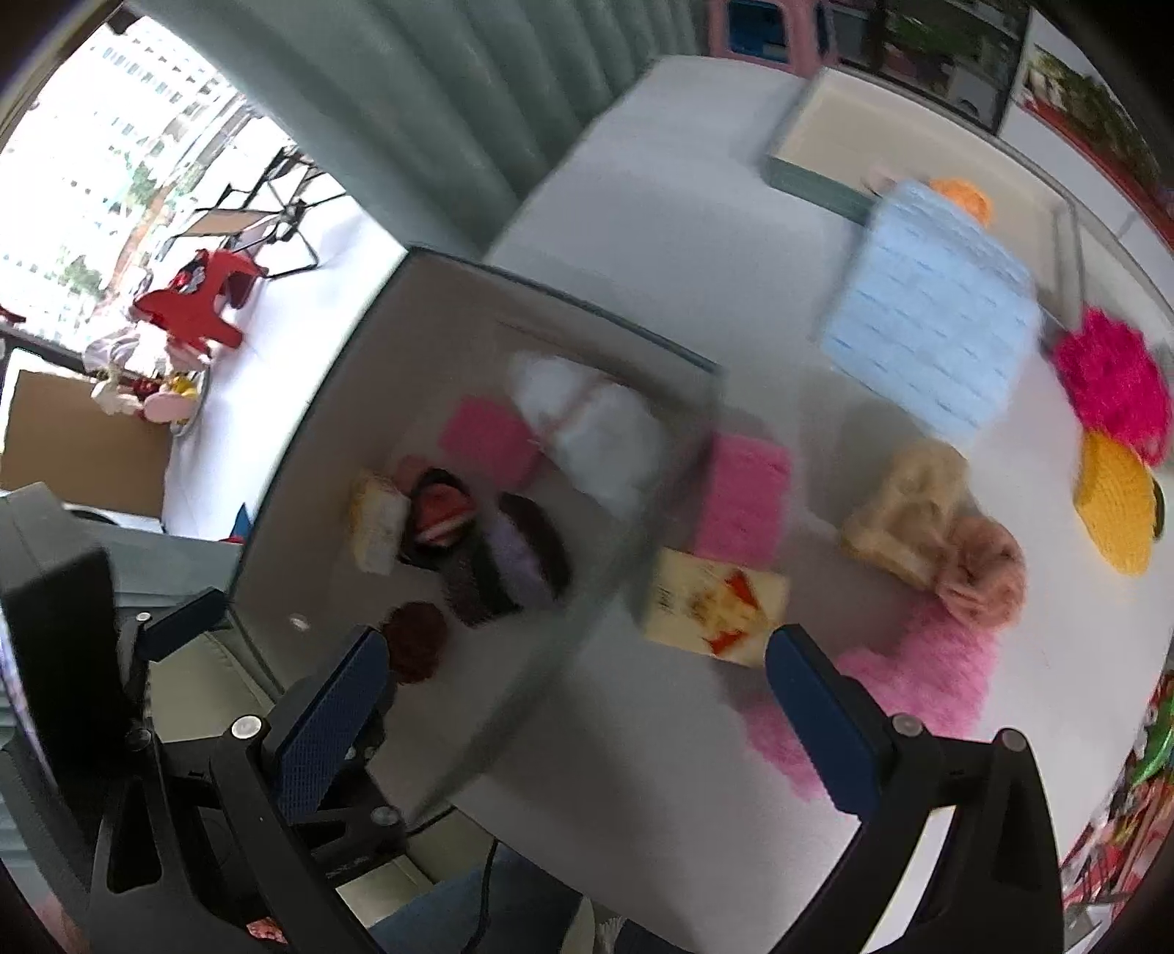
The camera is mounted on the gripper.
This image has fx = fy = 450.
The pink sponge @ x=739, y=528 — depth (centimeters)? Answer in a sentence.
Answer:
From where the picture was taken, the pink sponge @ x=739, y=528 is about 23.5 centimeters away.
